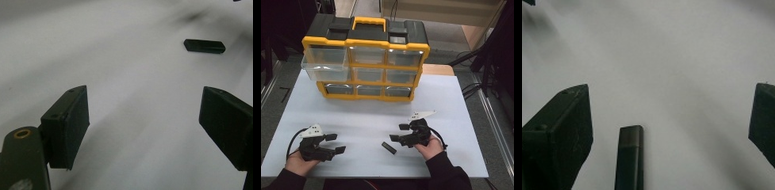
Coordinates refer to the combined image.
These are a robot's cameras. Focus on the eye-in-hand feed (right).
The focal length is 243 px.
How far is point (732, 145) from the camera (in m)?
0.14
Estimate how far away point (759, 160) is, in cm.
13.1
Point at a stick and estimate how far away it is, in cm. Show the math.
Position in the image: (628, 174)
Endpoints: (616, 174), (642, 174)
Size in the image = 642 - 616 = 26 px
Real size ≈ 1.7 cm
Distance from the camera = focal length · real size / size in the image = 243 · 1.7 / 26 = 15.9 cm
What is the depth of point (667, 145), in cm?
15.4
